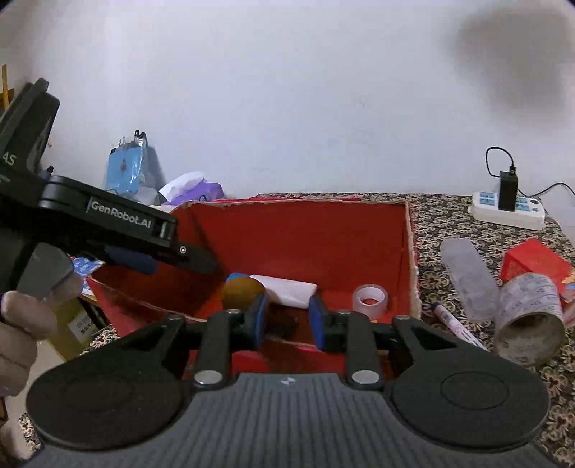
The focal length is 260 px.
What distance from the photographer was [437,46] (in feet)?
1.363

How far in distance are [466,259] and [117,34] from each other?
123.9 centimetres

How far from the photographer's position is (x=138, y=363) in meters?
0.056

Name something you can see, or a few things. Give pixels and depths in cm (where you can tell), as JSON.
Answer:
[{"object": "red carton", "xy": [536, 259]}, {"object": "pen", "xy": [456, 324], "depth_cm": 24.1}, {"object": "large tape roll", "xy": [528, 320]}, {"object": "box", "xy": [298, 205], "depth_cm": 30.3}, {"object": "translucent case", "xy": [467, 274], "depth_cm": 28.8}, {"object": "power strip", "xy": [504, 218], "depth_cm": 39.3}]

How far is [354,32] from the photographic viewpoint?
1.541 feet

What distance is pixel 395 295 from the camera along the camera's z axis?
1.019 ft

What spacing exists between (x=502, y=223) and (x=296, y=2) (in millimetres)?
670

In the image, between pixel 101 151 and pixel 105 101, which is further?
pixel 101 151

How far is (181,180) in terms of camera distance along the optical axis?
2.240ft

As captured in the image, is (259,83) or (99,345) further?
(259,83)

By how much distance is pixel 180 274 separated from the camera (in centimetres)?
35.2

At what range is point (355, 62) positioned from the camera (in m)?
0.506

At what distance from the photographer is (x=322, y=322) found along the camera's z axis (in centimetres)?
9.7

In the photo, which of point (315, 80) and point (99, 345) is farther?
point (315, 80)

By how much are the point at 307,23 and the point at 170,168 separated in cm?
63.7

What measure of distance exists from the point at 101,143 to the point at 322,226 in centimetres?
113.8

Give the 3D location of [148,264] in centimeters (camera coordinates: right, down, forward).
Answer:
(-13.7, 3.0, 23.6)

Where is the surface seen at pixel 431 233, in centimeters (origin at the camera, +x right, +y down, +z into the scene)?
(25.5, -0.1, 43.4)
